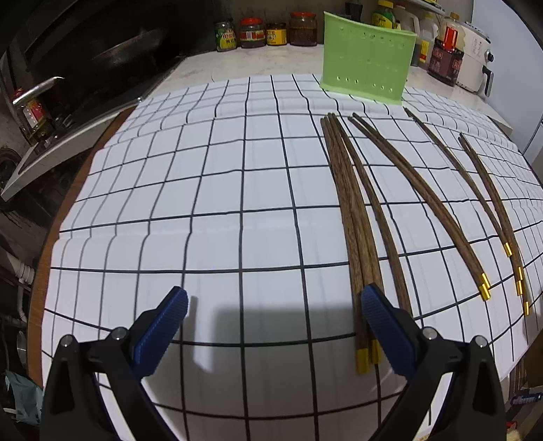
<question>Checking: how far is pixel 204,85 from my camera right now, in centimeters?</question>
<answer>approximately 33.4 centimeters</answer>
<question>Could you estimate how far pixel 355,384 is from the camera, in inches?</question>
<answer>approximately 3.6 inches</answer>
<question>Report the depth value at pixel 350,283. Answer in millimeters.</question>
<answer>approximately 128 millimeters</answer>
